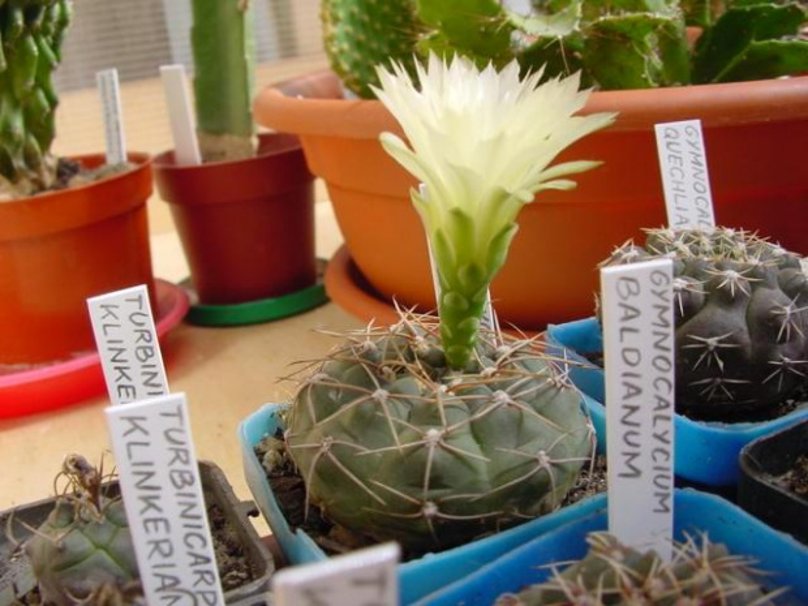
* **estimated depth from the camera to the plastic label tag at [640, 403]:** 31.3 centimetres
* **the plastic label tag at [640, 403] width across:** 1.6 centimetres
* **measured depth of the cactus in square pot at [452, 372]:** 34.8 centimetres
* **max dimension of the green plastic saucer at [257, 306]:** 6.7 centimetres
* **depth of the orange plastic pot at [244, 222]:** 63.6 centimetres
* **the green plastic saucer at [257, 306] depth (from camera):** 63.5 centimetres
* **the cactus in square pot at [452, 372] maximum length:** 12.0 centimetres
